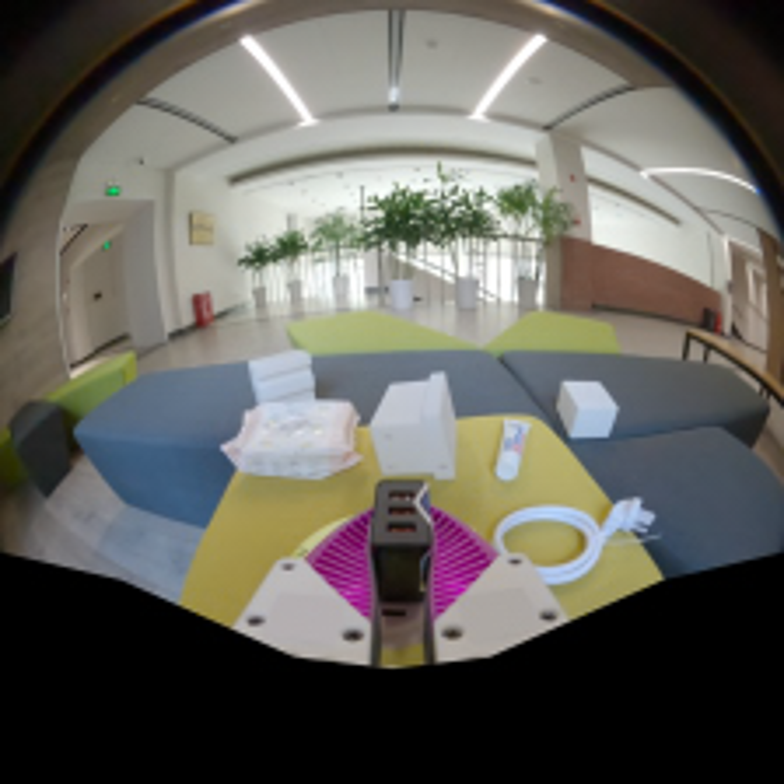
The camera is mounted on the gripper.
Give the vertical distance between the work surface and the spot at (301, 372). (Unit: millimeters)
42 millimetres.
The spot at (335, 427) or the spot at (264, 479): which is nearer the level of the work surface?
The spot at (264, 479).
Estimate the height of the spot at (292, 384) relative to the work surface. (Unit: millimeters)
23 millimetres.
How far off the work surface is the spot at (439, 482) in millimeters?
0 millimetres.
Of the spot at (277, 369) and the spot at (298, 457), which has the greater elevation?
The spot at (277, 369).
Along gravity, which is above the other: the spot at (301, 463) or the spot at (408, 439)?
The spot at (408, 439).
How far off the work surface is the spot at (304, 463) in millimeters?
22 millimetres.
